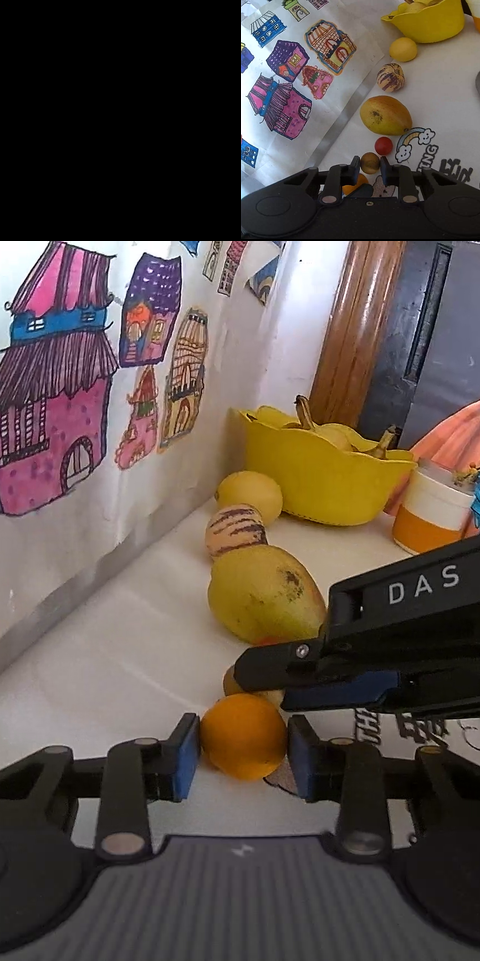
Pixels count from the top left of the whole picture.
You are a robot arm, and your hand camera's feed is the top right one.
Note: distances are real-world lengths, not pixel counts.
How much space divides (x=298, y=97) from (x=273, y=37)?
0.11 meters

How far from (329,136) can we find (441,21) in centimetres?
30.7

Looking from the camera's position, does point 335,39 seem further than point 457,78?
Yes

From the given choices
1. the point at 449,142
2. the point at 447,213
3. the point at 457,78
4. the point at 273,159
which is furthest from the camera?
the point at 273,159

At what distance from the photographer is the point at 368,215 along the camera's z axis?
0.04 metres

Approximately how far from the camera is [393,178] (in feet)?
0.30

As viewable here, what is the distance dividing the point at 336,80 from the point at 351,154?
0.13 meters

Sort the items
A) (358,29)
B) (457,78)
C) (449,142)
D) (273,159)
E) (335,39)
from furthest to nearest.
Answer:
1. (358,29)
2. (335,39)
3. (273,159)
4. (457,78)
5. (449,142)

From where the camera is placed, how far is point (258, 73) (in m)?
0.15

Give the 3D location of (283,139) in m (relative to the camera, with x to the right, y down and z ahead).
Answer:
(-0.125, 0.030, 0.195)

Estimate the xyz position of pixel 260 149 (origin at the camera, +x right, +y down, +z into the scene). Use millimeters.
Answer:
(-163, 45, 174)

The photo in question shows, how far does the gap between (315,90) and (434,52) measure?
0.791 ft

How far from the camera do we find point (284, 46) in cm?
16.9

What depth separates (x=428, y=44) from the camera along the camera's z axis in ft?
0.84

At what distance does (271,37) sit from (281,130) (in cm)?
15.1

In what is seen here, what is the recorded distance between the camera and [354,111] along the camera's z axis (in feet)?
0.88

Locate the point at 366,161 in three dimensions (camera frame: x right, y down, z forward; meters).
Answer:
(0.006, 0.042, 0.134)

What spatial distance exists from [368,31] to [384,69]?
0.13 m

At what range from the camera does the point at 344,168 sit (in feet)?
0.33

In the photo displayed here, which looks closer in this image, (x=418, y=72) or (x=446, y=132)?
(x=446, y=132)

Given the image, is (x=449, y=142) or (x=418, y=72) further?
(x=418, y=72)

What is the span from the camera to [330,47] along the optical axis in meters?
0.22

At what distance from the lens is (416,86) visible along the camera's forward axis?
20.8cm
